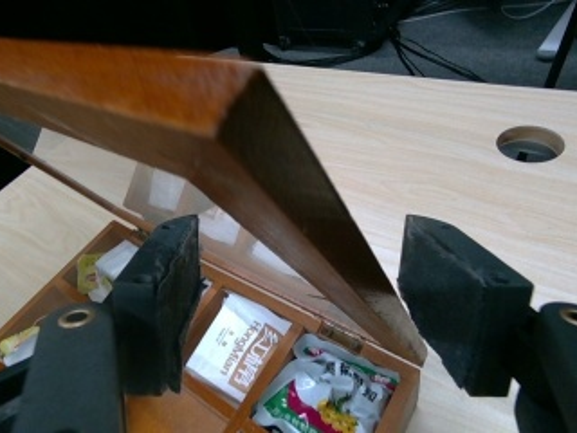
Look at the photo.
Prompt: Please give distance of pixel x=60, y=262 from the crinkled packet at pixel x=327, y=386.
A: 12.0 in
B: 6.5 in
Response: A

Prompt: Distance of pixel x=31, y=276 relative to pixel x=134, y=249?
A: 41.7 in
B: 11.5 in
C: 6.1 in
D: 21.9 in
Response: C

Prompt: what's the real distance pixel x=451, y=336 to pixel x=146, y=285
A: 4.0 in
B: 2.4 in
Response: B

